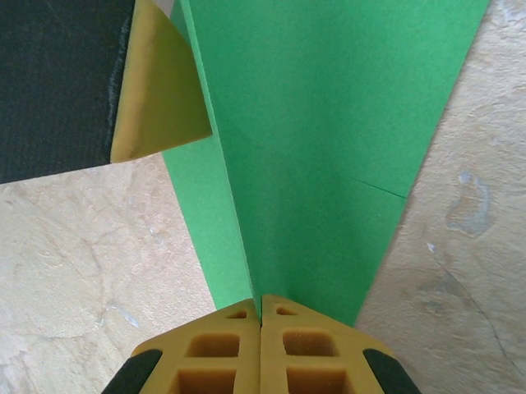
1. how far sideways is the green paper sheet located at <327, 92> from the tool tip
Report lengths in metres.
0.017 metres to the right
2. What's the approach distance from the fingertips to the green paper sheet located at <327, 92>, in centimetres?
2.3 centimetres
